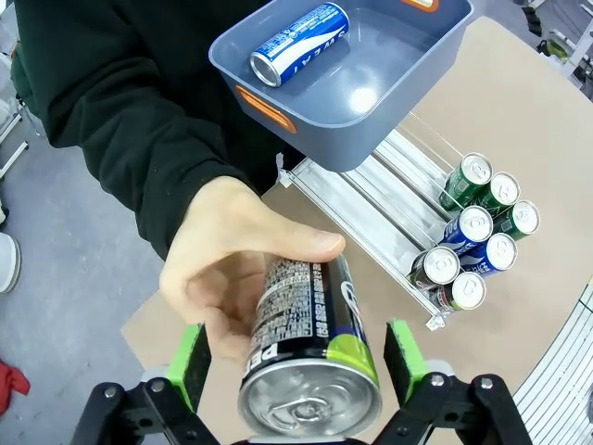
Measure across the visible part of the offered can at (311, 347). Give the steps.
True span: about 4.3 cm
Edges: (250, 351), (367, 344)
Apparent span = sqrt((367 - 250)^2 + (351 - 344)^2) = 117 px
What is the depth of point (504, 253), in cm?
39.8
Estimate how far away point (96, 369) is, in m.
1.387
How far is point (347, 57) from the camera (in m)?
0.396
